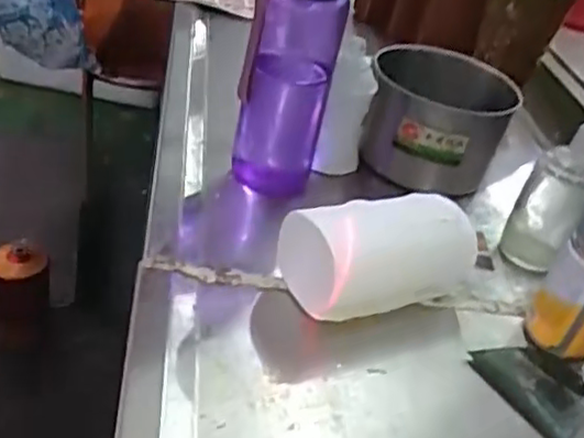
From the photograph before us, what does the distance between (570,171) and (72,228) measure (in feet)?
3.565

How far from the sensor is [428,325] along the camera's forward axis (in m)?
0.544

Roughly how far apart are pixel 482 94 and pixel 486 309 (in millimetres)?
248

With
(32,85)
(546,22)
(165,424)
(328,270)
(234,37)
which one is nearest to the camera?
(165,424)

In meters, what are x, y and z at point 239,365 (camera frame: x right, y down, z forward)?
(-0.033, 0.093, 0.463)

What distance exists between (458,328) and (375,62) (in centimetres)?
28.2

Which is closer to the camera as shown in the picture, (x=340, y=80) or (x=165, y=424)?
(x=165, y=424)

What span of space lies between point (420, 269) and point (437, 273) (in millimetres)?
15

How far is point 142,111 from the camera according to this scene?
2051 mm

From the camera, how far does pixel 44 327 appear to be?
1344mm

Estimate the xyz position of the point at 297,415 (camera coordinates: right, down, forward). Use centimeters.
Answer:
(0.3, 11.8, 43.9)

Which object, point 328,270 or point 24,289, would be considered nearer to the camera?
point 328,270

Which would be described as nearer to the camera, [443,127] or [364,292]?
[364,292]

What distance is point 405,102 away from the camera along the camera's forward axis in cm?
67.5

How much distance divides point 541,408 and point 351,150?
289mm

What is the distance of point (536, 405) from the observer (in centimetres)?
48.0

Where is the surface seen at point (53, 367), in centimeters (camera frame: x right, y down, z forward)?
(-37.7, 23.4, 114.6)

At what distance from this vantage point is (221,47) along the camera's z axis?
101.6 centimetres

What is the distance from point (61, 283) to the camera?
1.306 m

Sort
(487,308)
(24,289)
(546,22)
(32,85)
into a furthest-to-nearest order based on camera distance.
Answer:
(32,85) > (24,289) > (546,22) > (487,308)

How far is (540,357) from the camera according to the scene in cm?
53.1

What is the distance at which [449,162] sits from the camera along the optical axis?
66.5 cm

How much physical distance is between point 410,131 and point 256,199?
151 millimetres
